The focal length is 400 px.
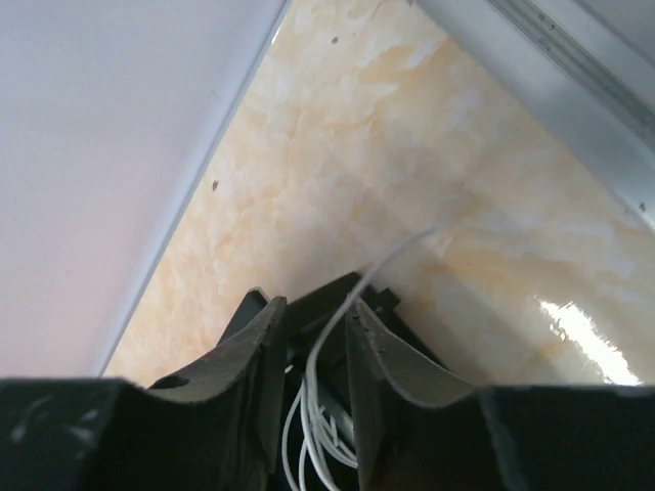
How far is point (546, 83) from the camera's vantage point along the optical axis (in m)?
0.157

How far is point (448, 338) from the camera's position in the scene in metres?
0.199

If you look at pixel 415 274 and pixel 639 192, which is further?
pixel 415 274

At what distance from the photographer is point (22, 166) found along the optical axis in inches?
8.30

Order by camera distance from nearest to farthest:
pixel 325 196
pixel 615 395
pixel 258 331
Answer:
pixel 615 395
pixel 258 331
pixel 325 196

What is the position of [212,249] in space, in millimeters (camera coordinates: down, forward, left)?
(0, 297, 85)

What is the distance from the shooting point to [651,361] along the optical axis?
151 mm

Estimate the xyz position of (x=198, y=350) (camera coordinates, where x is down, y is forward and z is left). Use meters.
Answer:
(0.087, 0.343, 0.111)

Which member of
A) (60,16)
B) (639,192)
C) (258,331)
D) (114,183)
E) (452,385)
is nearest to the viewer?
(452,385)

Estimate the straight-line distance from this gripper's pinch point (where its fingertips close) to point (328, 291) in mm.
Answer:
47

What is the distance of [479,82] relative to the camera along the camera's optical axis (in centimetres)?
16.4

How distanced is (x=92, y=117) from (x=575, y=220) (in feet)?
0.782

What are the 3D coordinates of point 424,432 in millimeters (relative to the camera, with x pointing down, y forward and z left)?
(22, 47, -11)

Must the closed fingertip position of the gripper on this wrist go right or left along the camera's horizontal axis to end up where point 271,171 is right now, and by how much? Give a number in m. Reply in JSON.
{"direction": "left", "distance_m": 0.030}

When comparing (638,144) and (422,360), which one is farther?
(638,144)

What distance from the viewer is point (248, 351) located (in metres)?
0.091

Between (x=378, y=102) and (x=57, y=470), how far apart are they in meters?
0.190

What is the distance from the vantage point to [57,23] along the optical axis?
0.547 feet

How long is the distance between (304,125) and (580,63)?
0.427 feet

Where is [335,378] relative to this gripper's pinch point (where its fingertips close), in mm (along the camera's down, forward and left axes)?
(37, 28, -7)

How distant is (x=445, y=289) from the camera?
19.4 cm

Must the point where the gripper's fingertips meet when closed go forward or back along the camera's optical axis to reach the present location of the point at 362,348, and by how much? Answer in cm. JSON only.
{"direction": "back", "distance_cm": 5.4}

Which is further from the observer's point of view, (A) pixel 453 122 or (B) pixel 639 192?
(A) pixel 453 122

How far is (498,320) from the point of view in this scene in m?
0.182

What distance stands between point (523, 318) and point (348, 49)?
0.494 feet

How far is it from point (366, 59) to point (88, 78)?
0.446 feet

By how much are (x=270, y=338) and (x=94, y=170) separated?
20.6cm
